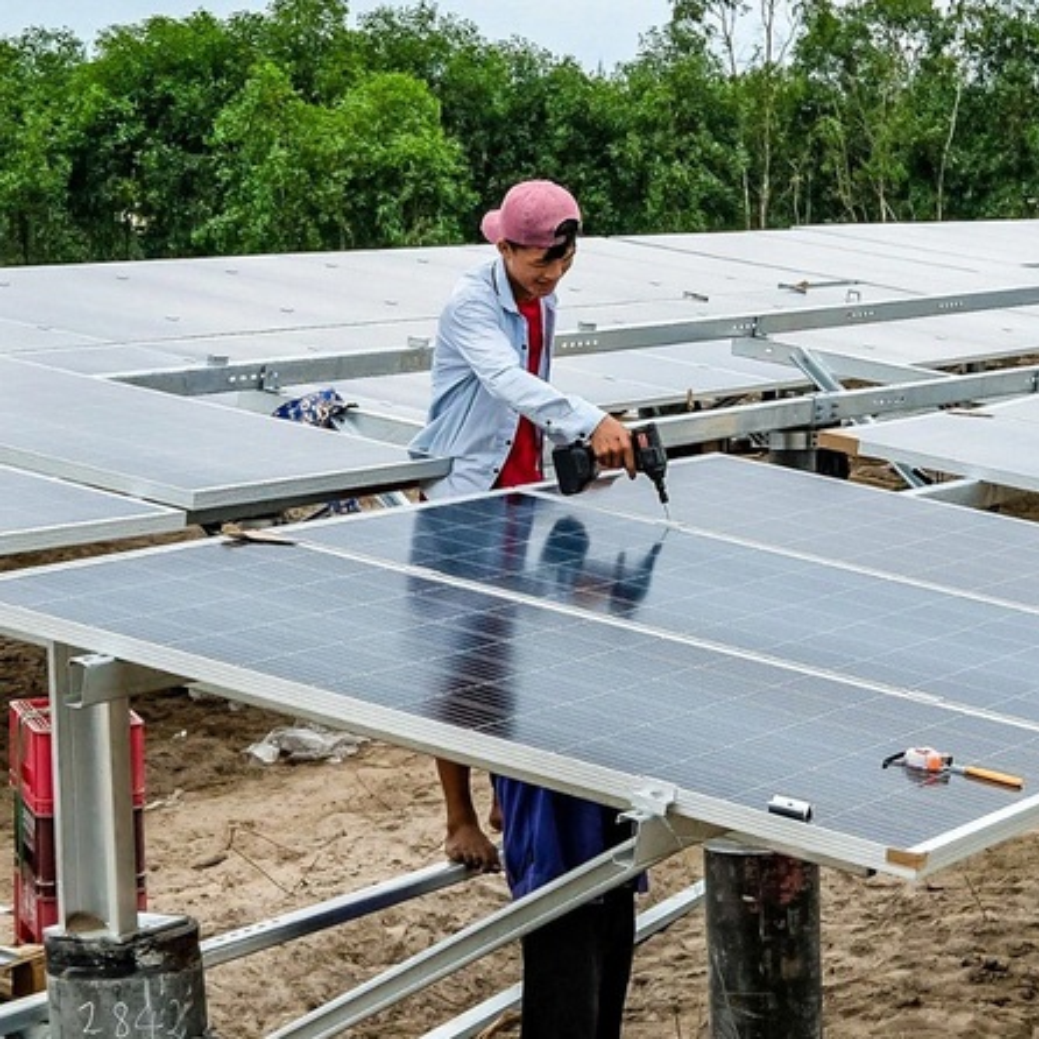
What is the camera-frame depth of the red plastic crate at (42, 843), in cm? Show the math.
Edges: (14, 843), (145, 839)
Real size across the view ≈ 36.0 cm
Apparent size = √((145 − 14)² + (843 − 839)²) = 131 px
Focal length ≈ 2300 px
Depth = focal length × real size ÷ apparent size = 2300 × 36.0 ÷ 131 = 632.1 cm
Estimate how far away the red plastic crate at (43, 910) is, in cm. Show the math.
Edges: (11, 901), (146, 908)
Real size across the view ≈ 38.9 cm
Apparent size = √((146 − 11)² + (908 − 901)²) = 135 px
Depth = focal length × real size ÷ apparent size = 2300 × 38.9 ÷ 135 = 662.7 cm
